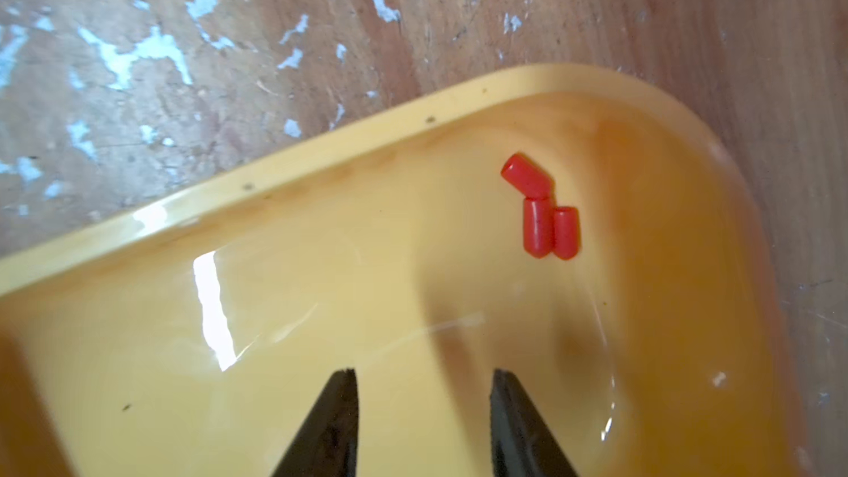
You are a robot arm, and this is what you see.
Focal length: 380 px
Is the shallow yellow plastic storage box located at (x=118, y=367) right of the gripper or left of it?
Left.
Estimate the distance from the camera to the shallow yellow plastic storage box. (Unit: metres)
~0.135 meters.
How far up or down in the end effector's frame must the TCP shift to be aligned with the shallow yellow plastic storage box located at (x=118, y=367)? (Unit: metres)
Down 0.028 meters.
